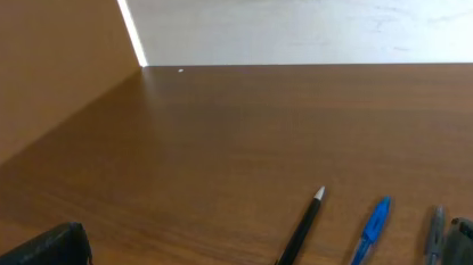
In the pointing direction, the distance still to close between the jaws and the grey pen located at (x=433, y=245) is 5 inches.
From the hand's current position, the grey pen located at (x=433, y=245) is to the right.
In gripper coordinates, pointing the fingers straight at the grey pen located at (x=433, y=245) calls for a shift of 5 inches to the right and 6 inches down.
